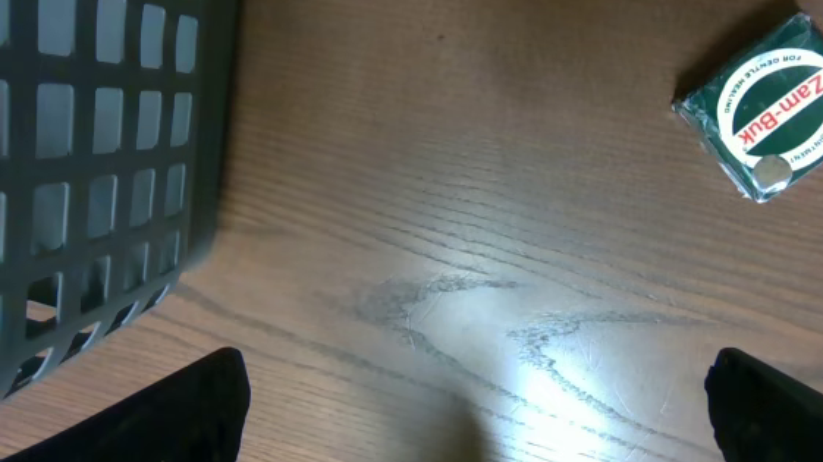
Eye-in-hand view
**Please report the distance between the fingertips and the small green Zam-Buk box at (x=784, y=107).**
about 20.2 centimeters

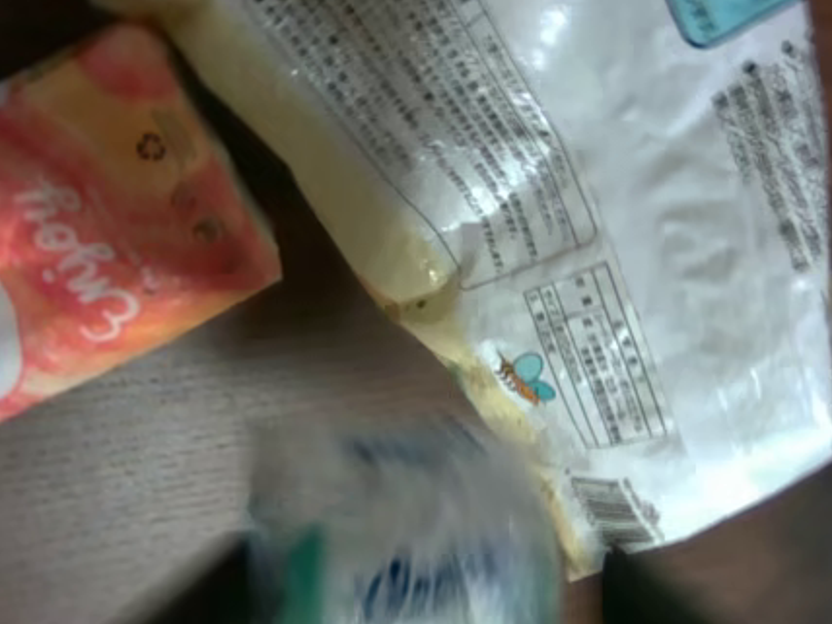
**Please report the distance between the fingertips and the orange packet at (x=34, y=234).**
about 8.7 centimeters

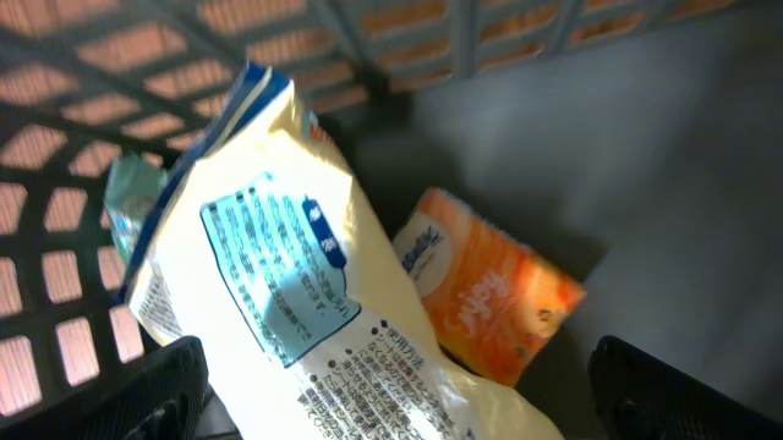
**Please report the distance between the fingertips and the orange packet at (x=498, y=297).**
about 7.3 centimeters

